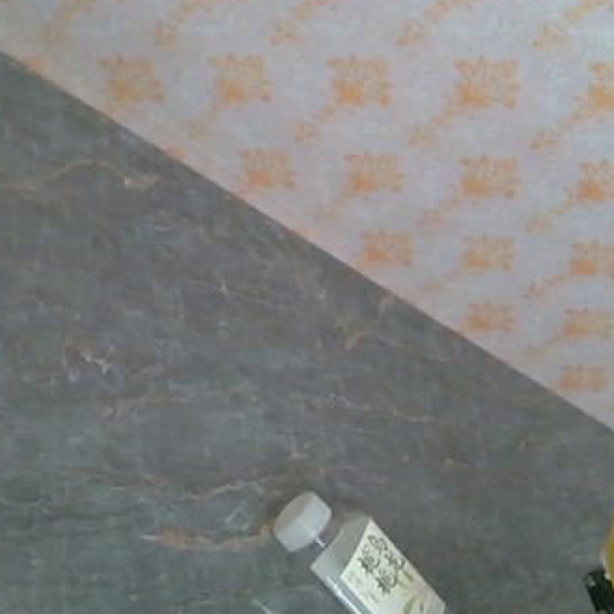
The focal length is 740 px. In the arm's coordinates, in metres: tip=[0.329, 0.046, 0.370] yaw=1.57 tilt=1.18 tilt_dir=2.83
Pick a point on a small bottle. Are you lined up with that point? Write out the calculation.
Small bottle: at (379, 588)
Going straight down, the gripper lands: left of the picture
Offset right in the picture ≈ 0.327 m
Offset up in the picture ≈ 0.075 m
Picture right, in the arm's axes = (cos(yaw), sin(yaw)) = (cos(1.57), sin(1.57)) = (0.001, 1.000)
Picture up, in the arm's axes = (-sin(yaw), cos(yaw)) = (-1.000, 0.001)
Move = offset right × picture right + offset up × picture up = 0.327 × (0.001, 1.000) + 0.075 × (-1.000, 0.001) = (-0.075, 0.327) m
New position = tip + move = (0.329, 0.046) + (-0.075, 0.327) = (0.254, 0.373) m
Distance to move = √((-0.075)² + 0.327²) = 0.335 m
Lined up (within 0.02 m)? 0.335 ≥ 0.02, so no
